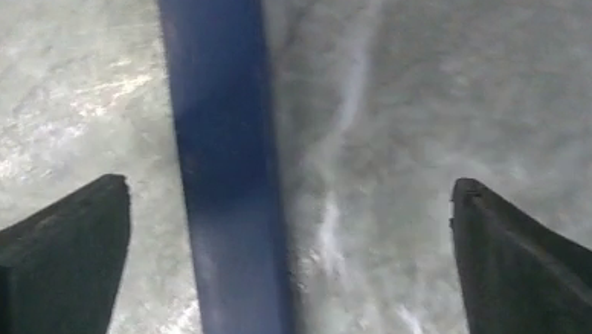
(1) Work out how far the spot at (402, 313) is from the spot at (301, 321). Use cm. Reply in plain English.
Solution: I get 2.7 cm.
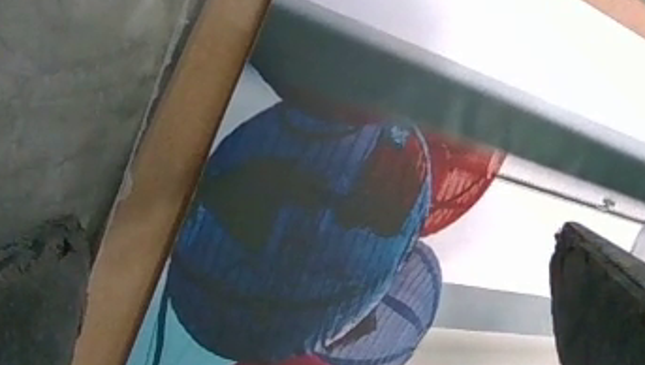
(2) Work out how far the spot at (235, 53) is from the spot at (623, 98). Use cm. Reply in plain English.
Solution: I get 13.1 cm.
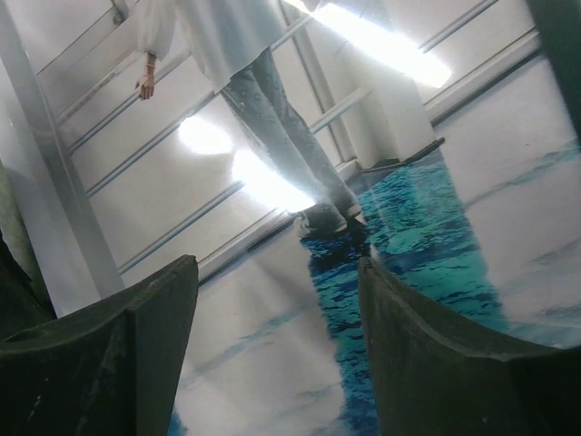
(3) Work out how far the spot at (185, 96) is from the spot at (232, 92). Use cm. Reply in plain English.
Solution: I get 2.4 cm.
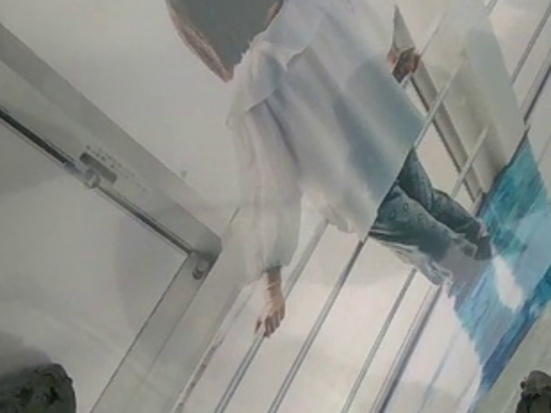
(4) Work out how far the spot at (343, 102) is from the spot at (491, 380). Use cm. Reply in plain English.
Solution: I get 20.4 cm.
